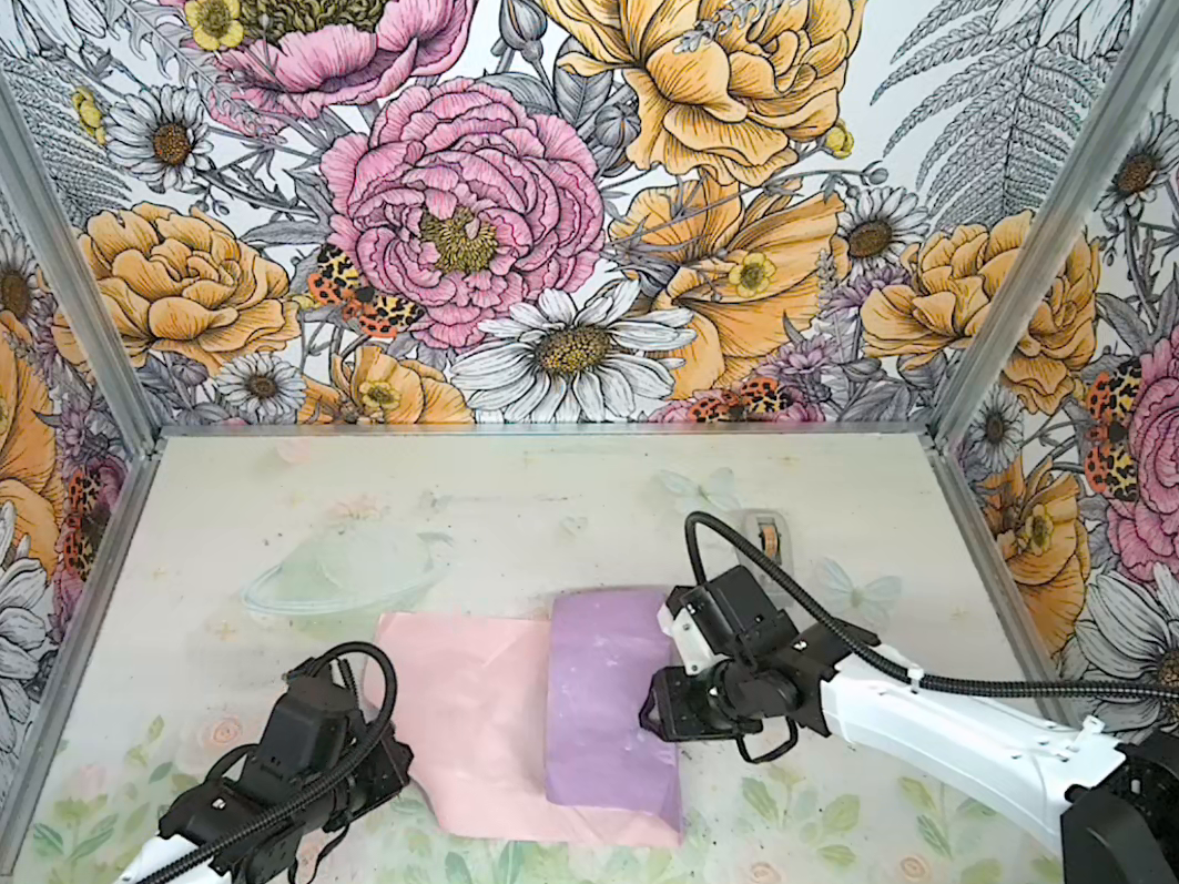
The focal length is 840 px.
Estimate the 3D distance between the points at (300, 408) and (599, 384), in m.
0.448
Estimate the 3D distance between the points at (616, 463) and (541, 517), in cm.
16.0
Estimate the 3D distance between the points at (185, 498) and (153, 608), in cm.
17.9
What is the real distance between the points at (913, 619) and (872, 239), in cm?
47.8
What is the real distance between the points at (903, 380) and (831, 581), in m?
0.361
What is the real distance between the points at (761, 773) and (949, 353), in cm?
68.2
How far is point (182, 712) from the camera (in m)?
0.961
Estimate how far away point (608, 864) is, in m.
0.848
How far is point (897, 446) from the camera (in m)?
1.255
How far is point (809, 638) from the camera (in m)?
0.646
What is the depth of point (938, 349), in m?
1.192
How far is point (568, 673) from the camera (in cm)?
90.8
